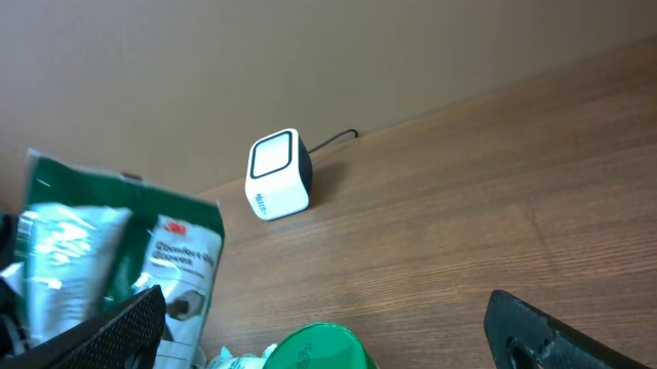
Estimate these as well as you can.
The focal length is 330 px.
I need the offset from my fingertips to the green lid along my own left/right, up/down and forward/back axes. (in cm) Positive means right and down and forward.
[-0.2, 9.1, 6.1]
